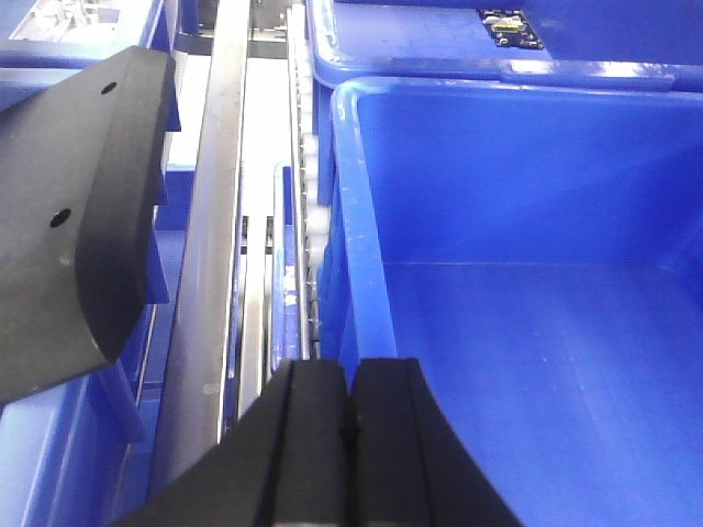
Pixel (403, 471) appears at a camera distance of 8 cm.
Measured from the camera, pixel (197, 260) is 41 cm away.
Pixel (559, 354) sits 41 cm from the camera.
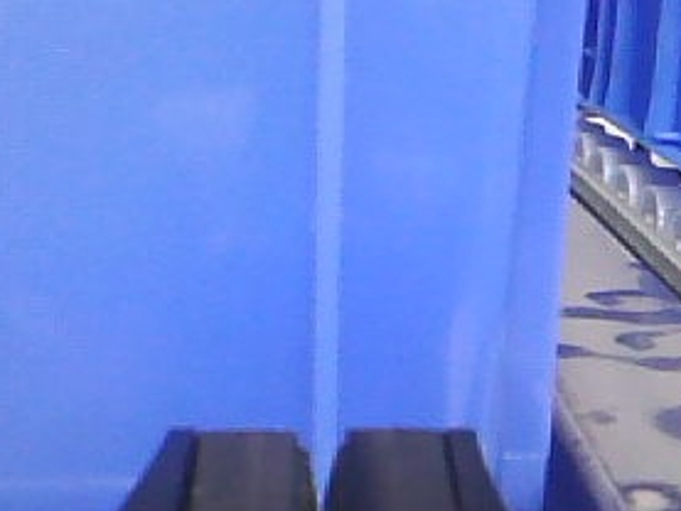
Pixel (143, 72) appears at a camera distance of 18 cm.
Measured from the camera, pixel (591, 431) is 26 cm away.
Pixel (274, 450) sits 10 cm from the camera.
